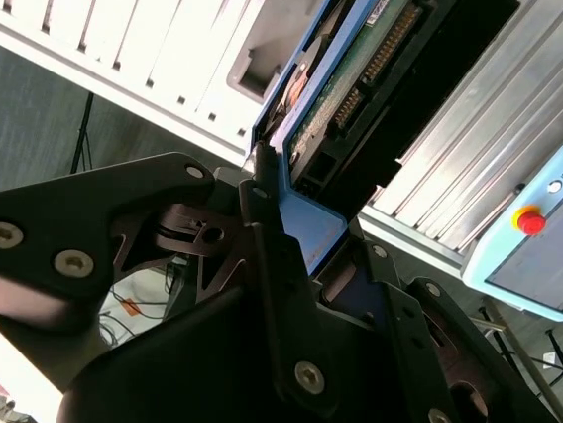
Tell me the distance from the viewpoint to the point at [478, 272]. Measure in millimeters.
approximately 547 millimetres
checking depth order, the point at [516, 263] or the point at [253, 227] nearer the camera?
the point at [253, 227]
In this picture, how far from the camera is the point at [157, 137] (millimeters)?
approximately 1319 millimetres
depth check: the point at [73, 204] beyond the point at [205, 256]? Answer yes or no.
no
More than 1000 millimetres between the camera and the point at [505, 316]? Answer yes or no.
yes
If you stretched a string from the point at [516, 263] straight to the point at [253, 227], how long would it be (millimeters)?
approximately 565 millimetres
